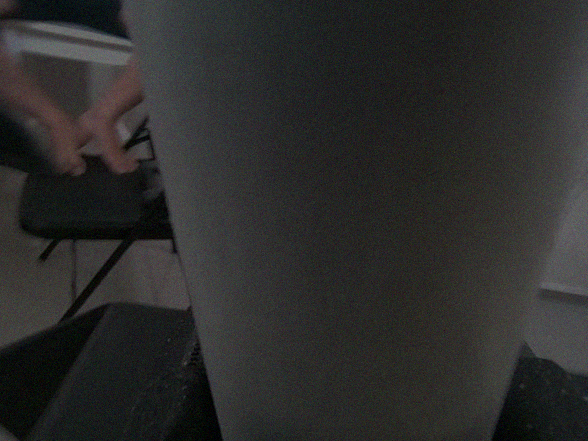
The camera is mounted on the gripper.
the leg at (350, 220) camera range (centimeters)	4.7
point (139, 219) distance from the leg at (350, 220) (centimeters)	90.4
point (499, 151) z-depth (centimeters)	4.4
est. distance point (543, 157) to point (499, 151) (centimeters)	0.7
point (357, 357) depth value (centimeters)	5.6
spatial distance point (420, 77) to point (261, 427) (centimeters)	5.8
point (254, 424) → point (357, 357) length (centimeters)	2.2
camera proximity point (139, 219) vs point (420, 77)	point (420, 77)
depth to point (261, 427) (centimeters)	6.2
